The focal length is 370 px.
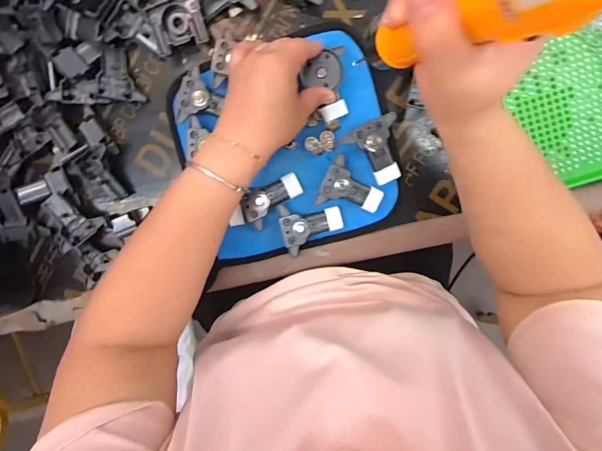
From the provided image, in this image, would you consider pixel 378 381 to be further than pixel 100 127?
No

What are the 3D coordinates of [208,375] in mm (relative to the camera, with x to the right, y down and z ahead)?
(-73, 119, 290)

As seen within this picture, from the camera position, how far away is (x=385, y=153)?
374 millimetres

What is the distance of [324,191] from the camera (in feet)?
1.234

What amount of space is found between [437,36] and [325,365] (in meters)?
0.219

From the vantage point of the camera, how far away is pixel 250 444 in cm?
23.0

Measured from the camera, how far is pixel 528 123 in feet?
1.197

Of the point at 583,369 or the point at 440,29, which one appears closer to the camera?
the point at 440,29

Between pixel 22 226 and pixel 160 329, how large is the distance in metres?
0.250

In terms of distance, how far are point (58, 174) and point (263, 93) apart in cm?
26.6

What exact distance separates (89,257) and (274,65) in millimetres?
304

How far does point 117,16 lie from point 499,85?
37.1 centimetres

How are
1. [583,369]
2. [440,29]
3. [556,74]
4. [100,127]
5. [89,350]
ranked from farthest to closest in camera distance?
[100,127], [556,74], [89,350], [583,369], [440,29]

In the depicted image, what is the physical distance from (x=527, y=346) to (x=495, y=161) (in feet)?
0.469

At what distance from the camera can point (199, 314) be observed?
60.9cm

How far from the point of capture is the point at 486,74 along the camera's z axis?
0.570 feet

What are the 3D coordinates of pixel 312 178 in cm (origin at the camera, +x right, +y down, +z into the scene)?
(1.3, -5.2, 39.9)

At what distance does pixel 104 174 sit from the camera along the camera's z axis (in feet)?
1.311

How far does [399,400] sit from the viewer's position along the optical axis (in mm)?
240

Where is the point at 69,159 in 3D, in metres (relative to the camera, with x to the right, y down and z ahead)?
(-0.248, -0.071, 0.397)

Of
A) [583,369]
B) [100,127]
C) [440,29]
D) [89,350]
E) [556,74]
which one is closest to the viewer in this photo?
[440,29]

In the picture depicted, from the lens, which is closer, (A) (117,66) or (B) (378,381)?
(B) (378,381)

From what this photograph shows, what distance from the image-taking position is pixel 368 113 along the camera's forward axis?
379 mm
